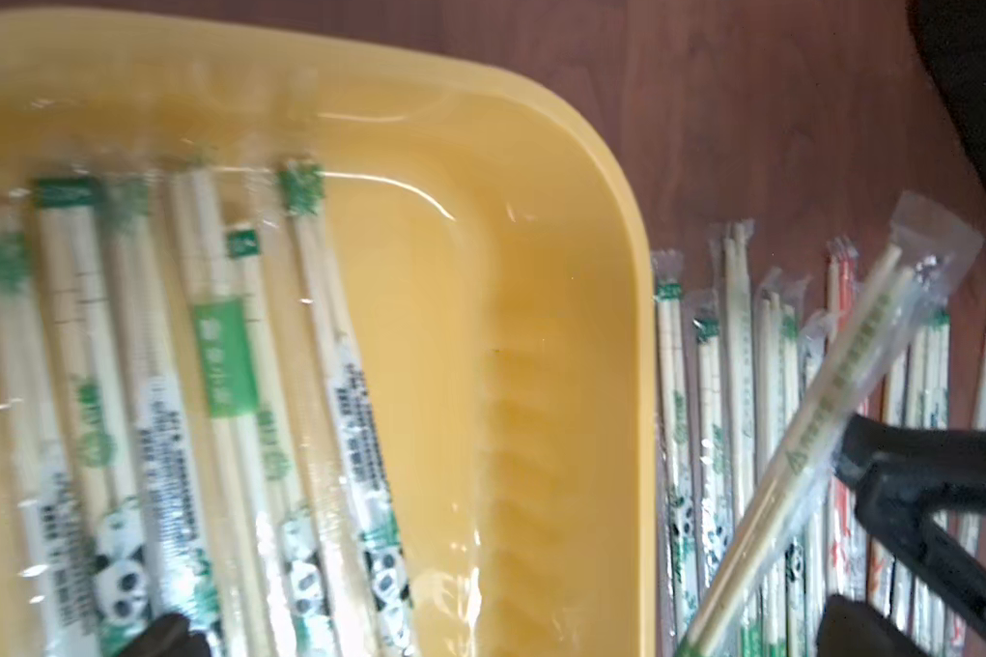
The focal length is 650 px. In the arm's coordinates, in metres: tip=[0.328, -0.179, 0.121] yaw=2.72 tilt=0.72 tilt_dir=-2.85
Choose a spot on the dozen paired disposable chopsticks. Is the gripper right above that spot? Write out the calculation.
Dozen paired disposable chopsticks: at (228, 383)
Where the gripper would land: (318, 435)
Error right in the picture ~ -0.023 m
Error up in the picture ~ 0.017 m
Picture right, in the arm's axes = (cos(yaw), sin(yaw)) = (cos(2.72), sin(2.72)) = (-0.912, 0.409)
Picture up, in the arm's axes = (-sin(yaw), cos(yaw)) = (-0.409, -0.912)
Move = error right * picture right + error up * picture up = -0.023 * (-0.912, 0.409) + 0.017 * (-0.409, -0.912) = (0.014, -0.025) m
Target = tip + move = (0.328, -0.179) + (0.014, -0.025) = (0.342, -0.204) m
Distance to move = sqrt(0.014**2 + (-0.025)**2) = 0.029 m
Lined up (within 0.02 m)? 0.029 >= 0.02, so no
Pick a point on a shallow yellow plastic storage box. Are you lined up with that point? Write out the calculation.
Shallow yellow plastic storage box: at (540, 414)
Where the gripper would land: (318, 435)
Error right in the picture ~ 0.058 m
Error up in the picture ~ 0.003 m
Picture right, in the arm's axes = (cos(yaw), sin(yaw)) = (cos(2.72), sin(2.72)) = (-0.912, 0.409)
Picture up, in the arm's axes = (-sin(yaw), cos(yaw)) = (-0.409, -0.912)
Move = error right * picture right + error up * picture up = 0.058 * (-0.912, 0.409) + 0.003 * (-0.409, -0.912) = (-0.054, 0.021) m
Target = tip + move = (0.328, -0.179) + (-0.054, 0.021) = (0.274, -0.158) m
Distance to move = sqrt((-0.054)**2 + 0.021**2) = 0.058 m
Lined up (within 0.02 m)? 0.058 >= 0.02, so no
